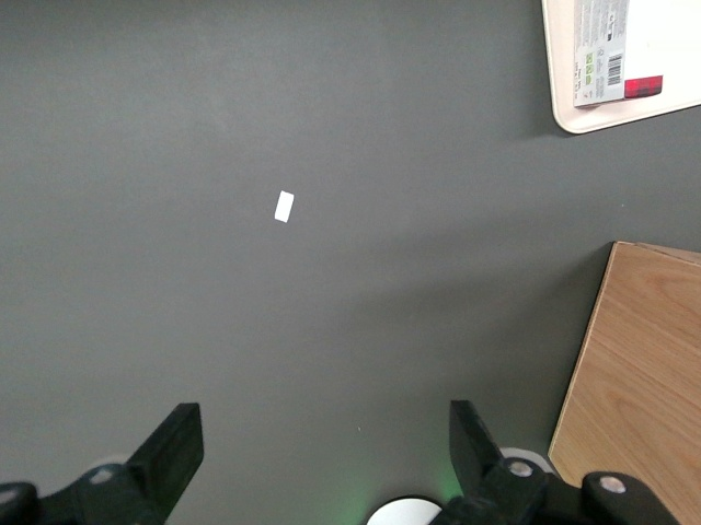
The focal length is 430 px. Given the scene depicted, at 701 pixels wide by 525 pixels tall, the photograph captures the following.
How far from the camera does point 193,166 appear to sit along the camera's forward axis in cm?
53.5

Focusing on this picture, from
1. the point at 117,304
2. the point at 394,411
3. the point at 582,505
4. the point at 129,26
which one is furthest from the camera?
the point at 394,411

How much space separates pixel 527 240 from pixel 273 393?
42.3 cm

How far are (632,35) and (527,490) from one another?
0.54 meters

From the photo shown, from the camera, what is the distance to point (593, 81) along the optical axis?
0.51 metres

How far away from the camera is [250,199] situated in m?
0.55

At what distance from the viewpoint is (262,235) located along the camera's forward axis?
563mm

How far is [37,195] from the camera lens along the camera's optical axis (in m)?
0.54

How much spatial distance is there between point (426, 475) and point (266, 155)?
0.54 metres

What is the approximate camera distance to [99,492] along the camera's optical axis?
0.10 metres

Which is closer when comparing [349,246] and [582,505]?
[582,505]

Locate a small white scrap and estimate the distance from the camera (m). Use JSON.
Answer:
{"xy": [284, 205], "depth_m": 0.553}

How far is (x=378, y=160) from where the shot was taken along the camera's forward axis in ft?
1.77

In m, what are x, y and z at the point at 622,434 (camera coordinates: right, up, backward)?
(0.324, -0.201, -0.508)

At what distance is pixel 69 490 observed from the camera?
0.341ft

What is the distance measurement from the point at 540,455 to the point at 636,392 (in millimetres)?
239

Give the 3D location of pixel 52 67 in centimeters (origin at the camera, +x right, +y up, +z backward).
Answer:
(-35.6, 23.7, -49.8)

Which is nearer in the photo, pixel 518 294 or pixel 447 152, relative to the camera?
pixel 447 152
